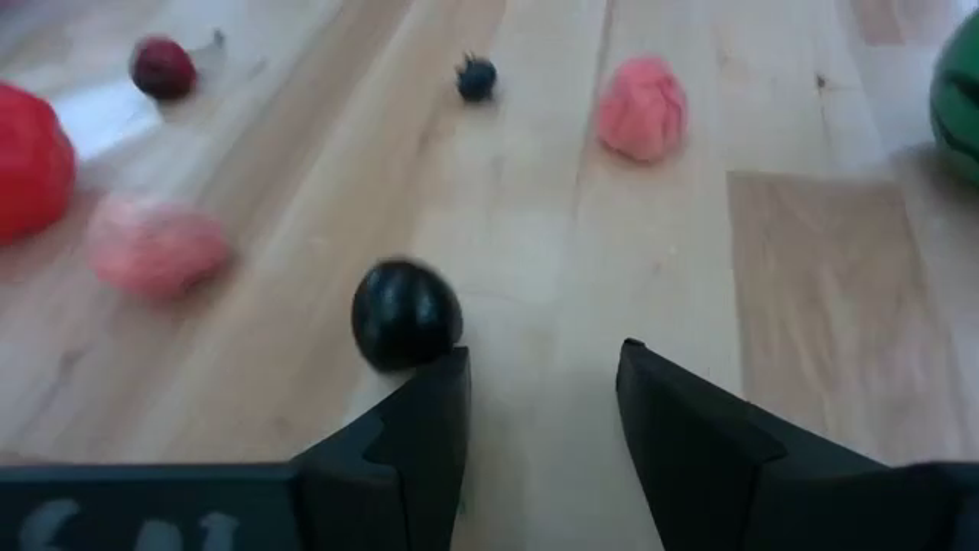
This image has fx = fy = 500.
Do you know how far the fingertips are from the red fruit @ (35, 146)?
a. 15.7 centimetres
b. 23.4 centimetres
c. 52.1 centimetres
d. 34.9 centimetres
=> a.
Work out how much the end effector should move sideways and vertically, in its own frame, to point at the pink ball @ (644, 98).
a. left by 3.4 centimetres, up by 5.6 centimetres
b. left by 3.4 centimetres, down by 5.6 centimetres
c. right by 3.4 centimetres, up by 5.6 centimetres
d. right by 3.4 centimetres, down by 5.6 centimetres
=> c.
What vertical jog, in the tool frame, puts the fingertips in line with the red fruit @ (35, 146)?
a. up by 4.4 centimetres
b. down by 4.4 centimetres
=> a.
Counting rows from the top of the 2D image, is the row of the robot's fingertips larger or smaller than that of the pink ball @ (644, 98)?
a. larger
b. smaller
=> a.
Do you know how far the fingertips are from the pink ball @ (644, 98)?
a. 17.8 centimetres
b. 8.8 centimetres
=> b.
